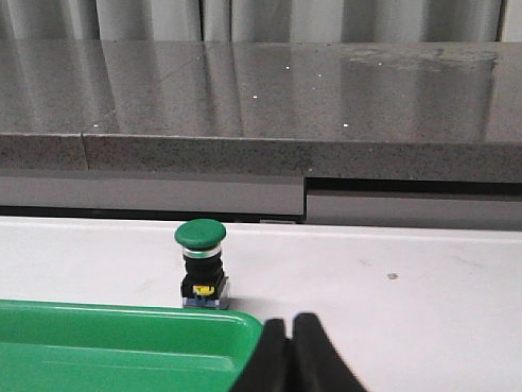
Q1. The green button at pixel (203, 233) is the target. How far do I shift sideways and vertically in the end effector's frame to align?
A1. left by 6.7 centimetres, then down by 7.9 centimetres

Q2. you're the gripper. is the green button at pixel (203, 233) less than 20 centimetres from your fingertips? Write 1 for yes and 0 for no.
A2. 0

